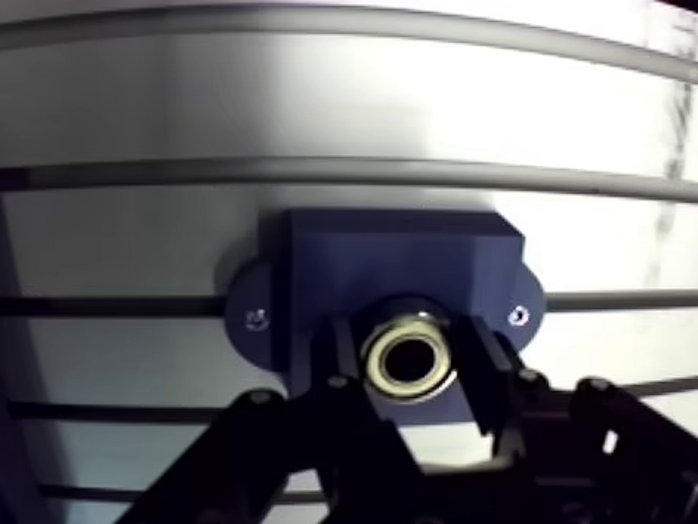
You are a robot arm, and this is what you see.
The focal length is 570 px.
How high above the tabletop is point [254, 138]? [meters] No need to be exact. 0.00 m
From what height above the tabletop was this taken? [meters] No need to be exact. 0.18 m
